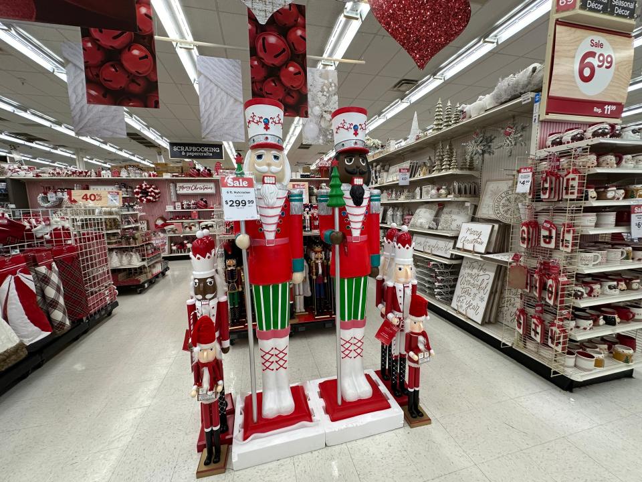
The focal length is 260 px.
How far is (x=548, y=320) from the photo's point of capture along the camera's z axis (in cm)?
229

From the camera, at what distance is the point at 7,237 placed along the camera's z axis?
2.65 m

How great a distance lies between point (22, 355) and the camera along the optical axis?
213 centimetres

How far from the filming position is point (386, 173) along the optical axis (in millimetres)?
5141

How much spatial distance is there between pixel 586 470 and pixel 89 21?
13.4 feet

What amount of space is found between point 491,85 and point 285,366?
7.24 m

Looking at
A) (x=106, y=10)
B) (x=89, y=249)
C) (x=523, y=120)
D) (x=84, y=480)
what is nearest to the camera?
(x=84, y=480)

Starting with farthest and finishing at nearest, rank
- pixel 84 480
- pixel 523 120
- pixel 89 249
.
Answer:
1. pixel 89 249
2. pixel 523 120
3. pixel 84 480

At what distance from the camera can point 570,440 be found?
168cm

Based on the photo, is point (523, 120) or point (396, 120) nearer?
point (523, 120)

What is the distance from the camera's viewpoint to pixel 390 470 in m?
1.51

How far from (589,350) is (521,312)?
1.68 feet

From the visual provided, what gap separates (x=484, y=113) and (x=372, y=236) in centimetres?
200

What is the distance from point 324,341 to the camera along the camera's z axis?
9.77 feet

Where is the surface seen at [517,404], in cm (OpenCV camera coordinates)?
(148, 123, 199)

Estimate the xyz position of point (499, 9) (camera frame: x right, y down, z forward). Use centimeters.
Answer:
(247, -318, 363)

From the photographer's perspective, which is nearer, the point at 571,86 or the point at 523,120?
the point at 571,86

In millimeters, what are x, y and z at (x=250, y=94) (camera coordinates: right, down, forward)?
(-1692, -3521, 6316)

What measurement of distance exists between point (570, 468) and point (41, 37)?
7.76 meters

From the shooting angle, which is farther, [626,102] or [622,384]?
[626,102]

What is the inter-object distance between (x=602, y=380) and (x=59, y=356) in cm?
513

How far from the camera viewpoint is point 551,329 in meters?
2.18

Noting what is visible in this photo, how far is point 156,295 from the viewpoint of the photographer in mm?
4730
